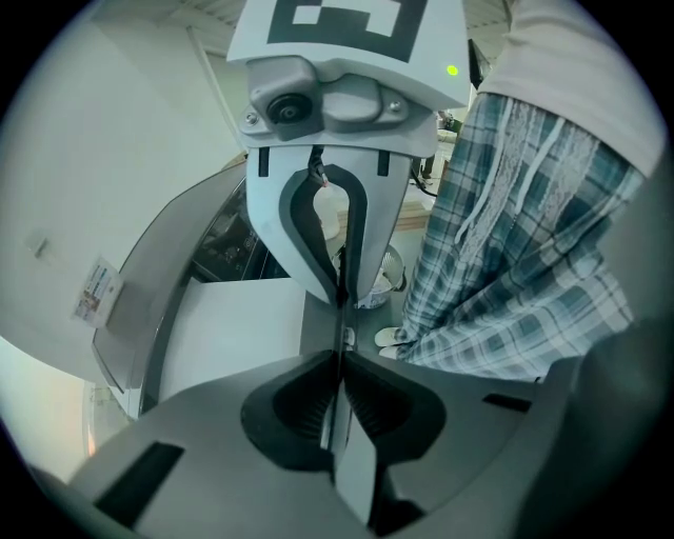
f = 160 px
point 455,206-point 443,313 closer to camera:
point 455,206
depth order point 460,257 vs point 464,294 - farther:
point 464,294
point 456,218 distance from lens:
23.7 centimetres
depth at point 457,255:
25.7 centimetres
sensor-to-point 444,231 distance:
26.8 centimetres
